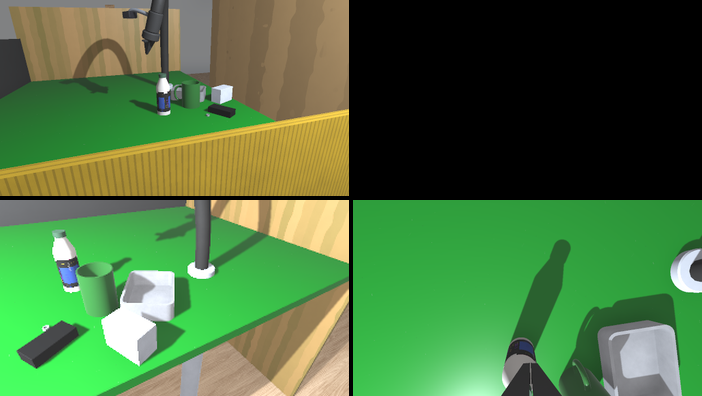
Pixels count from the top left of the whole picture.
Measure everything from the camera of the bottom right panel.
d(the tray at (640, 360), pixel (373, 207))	639 millimeters.
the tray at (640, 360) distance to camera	379 millimeters.
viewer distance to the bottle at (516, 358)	259 millimeters.
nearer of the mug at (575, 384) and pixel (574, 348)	The mug at (575, 384).
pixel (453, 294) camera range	365 millimeters.
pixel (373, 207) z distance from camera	352 millimeters.
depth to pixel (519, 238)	362 millimeters.
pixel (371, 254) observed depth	356 millimeters.
